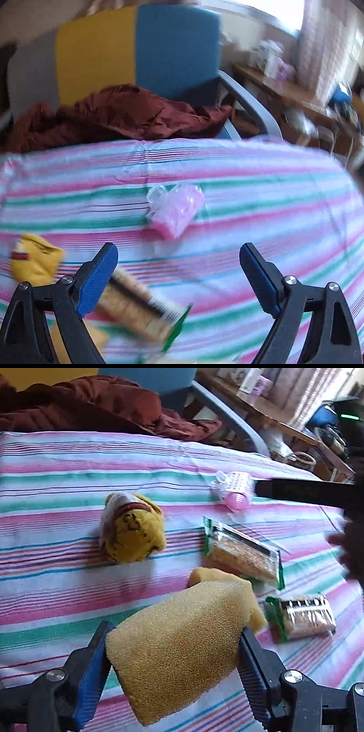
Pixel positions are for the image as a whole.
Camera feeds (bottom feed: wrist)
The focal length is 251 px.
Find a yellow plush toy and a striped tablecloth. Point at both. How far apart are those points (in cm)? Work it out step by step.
Yellow plush toy: pixel (132, 532), depth ≈ 19.9 cm
Striped tablecloth: pixel (32, 528), depth ≈ 21.1 cm
Offset in the image plane ≈ 10.1 cm
Depth offset = 21.1 - 19.9 = 1.2 cm
Straight-line distance = sqrt(offset in the image plane^2 + depth offset^2) = sqrt(10.1^2 + 1.2^2) = 10.2 cm
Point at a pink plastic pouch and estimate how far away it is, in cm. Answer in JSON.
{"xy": [233, 489], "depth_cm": 33.2}
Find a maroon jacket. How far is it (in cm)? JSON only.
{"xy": [60, 406], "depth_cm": 36.6}
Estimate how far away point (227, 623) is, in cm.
11.1
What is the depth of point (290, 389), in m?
1.099
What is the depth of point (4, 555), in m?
0.183
